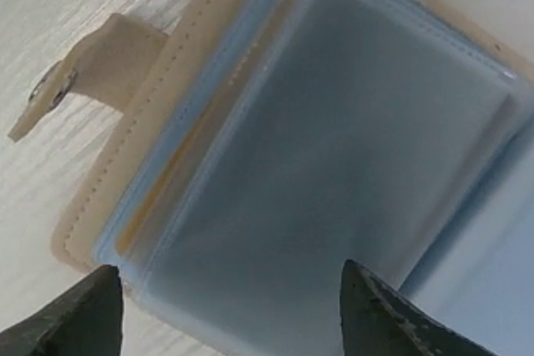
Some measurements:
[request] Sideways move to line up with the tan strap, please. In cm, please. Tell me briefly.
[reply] 3.0 centimetres left.
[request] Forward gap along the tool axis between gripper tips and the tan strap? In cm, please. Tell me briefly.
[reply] 3.9 centimetres more.
